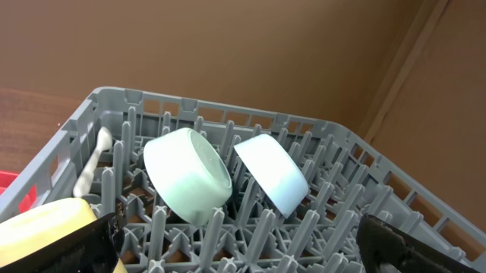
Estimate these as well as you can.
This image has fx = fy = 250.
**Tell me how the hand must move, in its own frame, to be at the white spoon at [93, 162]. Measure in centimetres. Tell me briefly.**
Shift 20.6 cm left, 10.4 cm down and 22.1 cm forward.

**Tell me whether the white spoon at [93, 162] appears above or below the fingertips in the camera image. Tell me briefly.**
The white spoon at [93, 162] appears above the fingertips in the camera image.

